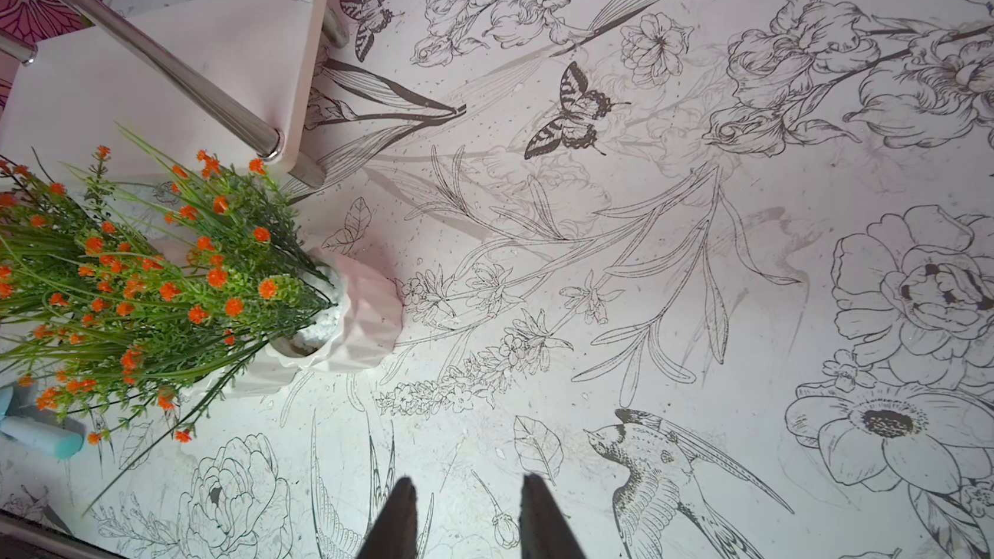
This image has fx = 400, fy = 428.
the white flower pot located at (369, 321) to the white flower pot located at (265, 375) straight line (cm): 11.4
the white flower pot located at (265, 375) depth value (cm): 34.0
